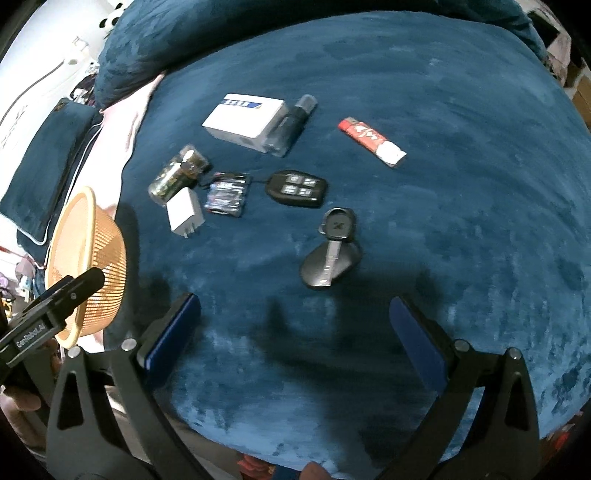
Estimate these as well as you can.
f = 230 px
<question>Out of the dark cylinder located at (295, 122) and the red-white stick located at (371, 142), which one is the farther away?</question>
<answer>dark cylinder</answer>
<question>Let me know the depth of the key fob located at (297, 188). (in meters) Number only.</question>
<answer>0.217</answer>
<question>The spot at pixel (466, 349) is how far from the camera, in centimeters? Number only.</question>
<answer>5.9</answer>
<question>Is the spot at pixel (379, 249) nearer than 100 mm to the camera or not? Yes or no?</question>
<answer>no</answer>
